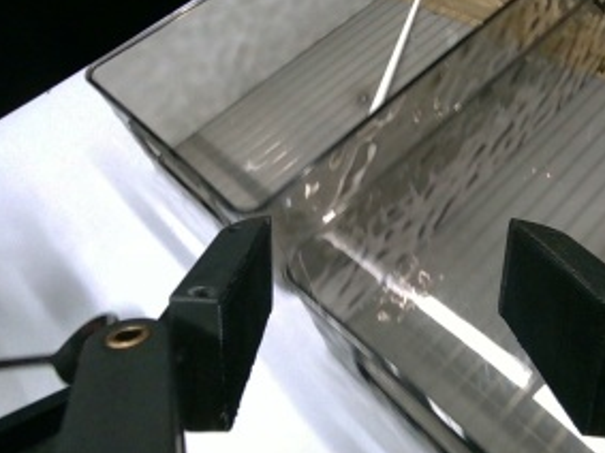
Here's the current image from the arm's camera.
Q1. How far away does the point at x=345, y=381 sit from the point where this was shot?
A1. ~8.3 inches

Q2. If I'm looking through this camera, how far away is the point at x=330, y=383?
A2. ~8.4 inches

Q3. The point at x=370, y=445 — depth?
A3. ~7.7 inches

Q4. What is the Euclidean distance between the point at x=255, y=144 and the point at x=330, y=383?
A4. ~6.5 inches

